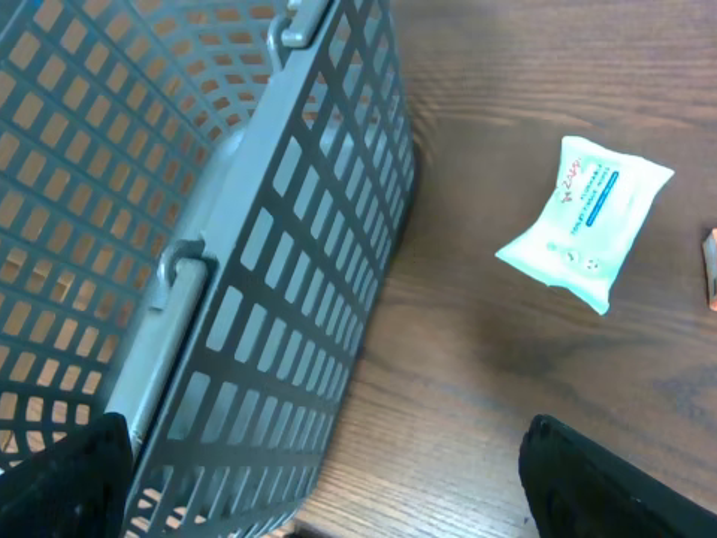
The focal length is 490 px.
Input: quick q: the spot at (x=505, y=47) farther from cam than the spot at (x=687, y=266)?
Output: yes
Input: What distance is the spot at (x=281, y=259) from the camera at (millimeters)?
Output: Approximately 213 millimeters.
Input: how far away is the spot at (x=333, y=130) from the spot at (x=281, y=259)
Report lengths in millimeters.
Output: 77 millimeters
Input: Quick one: depth of the spot at (x=333, y=130) (millimeters)?
Output: About 247 millimeters.
